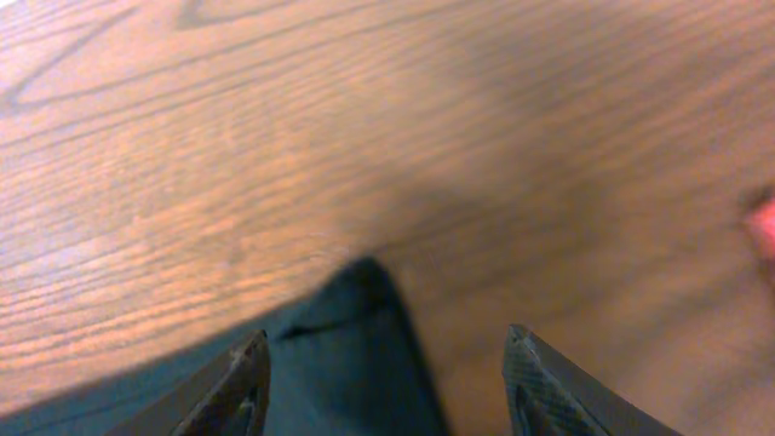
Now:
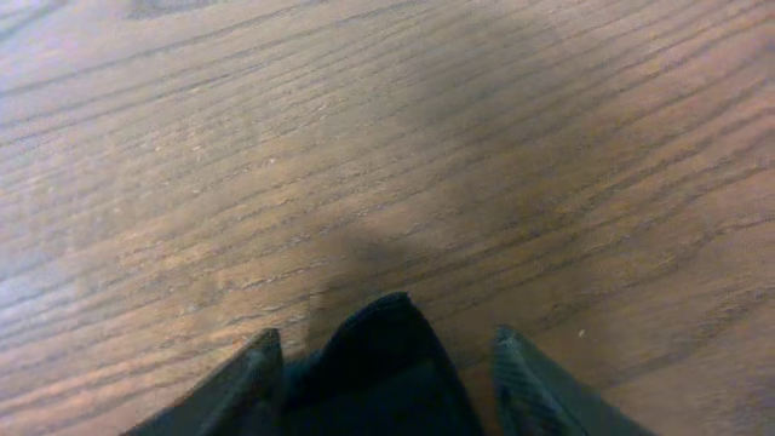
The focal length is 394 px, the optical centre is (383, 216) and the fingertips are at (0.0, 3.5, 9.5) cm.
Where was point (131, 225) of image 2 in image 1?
[181, 201]
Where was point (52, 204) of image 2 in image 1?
[123, 182]
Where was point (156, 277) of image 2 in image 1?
[200, 240]
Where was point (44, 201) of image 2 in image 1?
[116, 180]
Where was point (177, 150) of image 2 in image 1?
[214, 143]
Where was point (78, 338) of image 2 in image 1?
[144, 283]
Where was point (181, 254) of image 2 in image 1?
[217, 224]
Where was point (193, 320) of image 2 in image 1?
[225, 272]
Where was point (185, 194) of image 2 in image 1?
[221, 178]
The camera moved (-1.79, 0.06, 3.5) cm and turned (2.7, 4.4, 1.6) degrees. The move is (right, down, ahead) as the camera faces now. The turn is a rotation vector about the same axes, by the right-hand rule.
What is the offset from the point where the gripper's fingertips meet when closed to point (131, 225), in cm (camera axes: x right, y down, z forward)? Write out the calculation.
In image 1: (181, 201)
Lens distortion: small
With the camera's turn undone = (181, 201) rotated by (-2.7, -4.4, -1.6) degrees = (141, 226)
Shift in x = 141 - 131 = 10 px
Pixels from centre = 141 - 383 = -242 px
Depth = (focal length × move right - pixels from centre × move ahead) / shift = (394 × (-1.79) - (-242) × 3.5) / 10 = (-705.26 - (-847)) / 10 = 141.74 / 10 = 14.2 cm
Right of the camera = (x - centre x) × depth / focal length = (131 - 383) × 14.2 / 394 = -9.1 cm
Down from the camera = (y - centre y) × depth / focal length = (225 - 216) × 14.2 / 394 = 0.3 cm
From the fingertips = (right, down, depth) - fingertips = (-9.1, 0.3, 14.2) - (0.0, 3.5, 9.5) = (-9.1, -3.2, 4.7) cm
Between the fingers? no
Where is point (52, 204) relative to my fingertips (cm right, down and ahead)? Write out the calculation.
In image 1: (123, 182)
Lens distortion: small
With the camera's turn undone = (123, 182) rotated by (-2.7, -4.4, -1.6) degrees = (77, 207)
Shift in x = 77 - 52 = 25 px
Pixels from centre = 77 - 383 = -306 px
Depth = (focal length × move right - pixels from centre × move ahead) / shift = (394 × (-1.79) - (-306) × 3.5) / 25 = (-705.26 - (-1071)) / 25 = 365.74 / 25 = 14.6 cm
Right of the camera = (x - centre x) × depth / focal length = (52 - 383) × 14.6 / 394 = -12.3 cm
Down from the camera = (y - centre y) × depth / focal length = (204 - 216) × 14.6 / 394 = -0.4 cm
From the fingertips = (right, down, depth) - fingertips = (-12.3, -0.4, 14.6) - (0.0, 3.5, 9.5) = (-12.3, -3.9, 5.1) cm
Between the fingers? no
